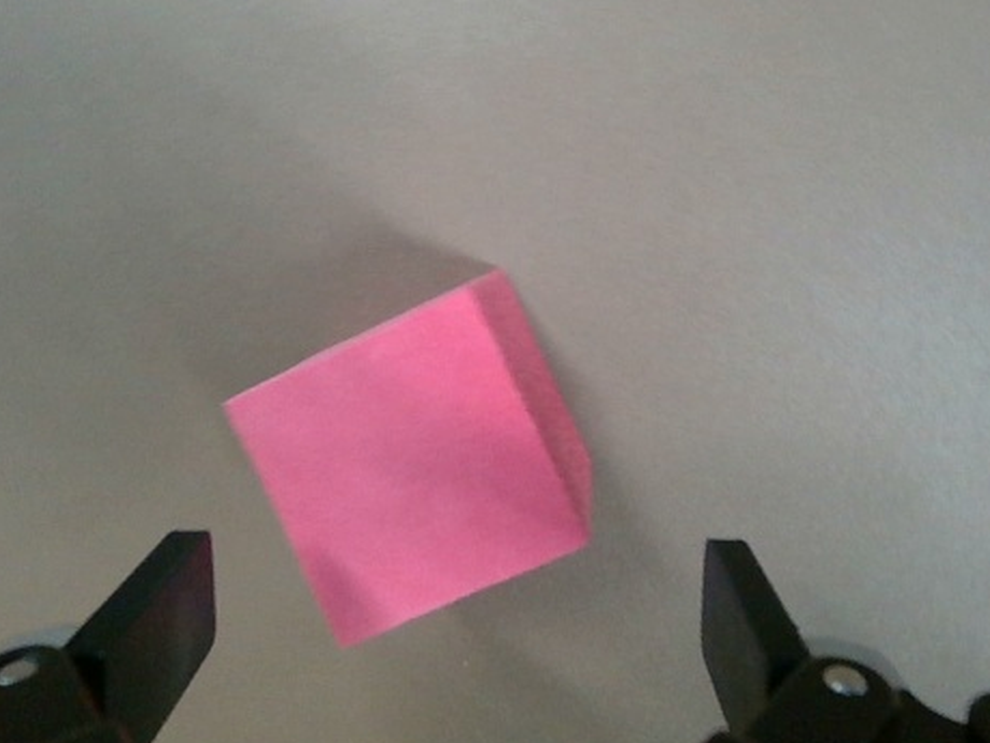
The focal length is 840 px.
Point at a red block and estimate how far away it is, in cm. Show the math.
Position in the image: (409, 483)
Edges: (362, 334), (485, 588)
Span in pixels = sqrt((485 - 362)^2 + (588 - 334)^2) = 282 px
Real span: about 5.9 cm
Distance = focal length * real span / span in pixels = 840 * 5.9 / 282 = 17.6 cm
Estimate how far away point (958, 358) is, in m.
0.220
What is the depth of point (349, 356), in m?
0.172
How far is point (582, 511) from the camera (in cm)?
17.7
